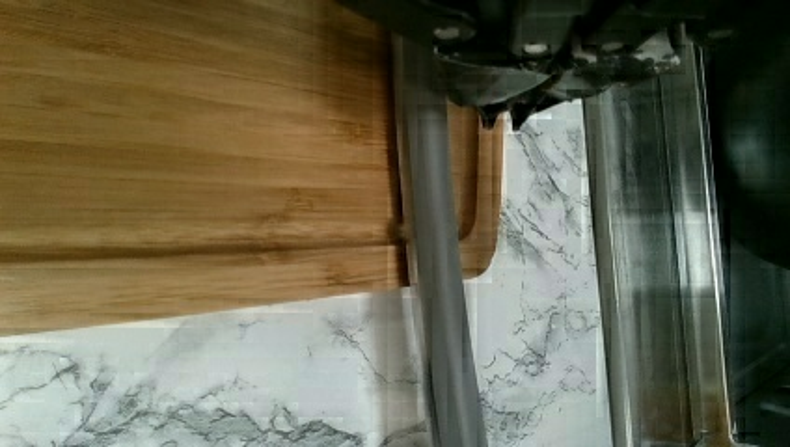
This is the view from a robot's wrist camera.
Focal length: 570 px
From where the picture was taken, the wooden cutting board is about 0.141 metres away.
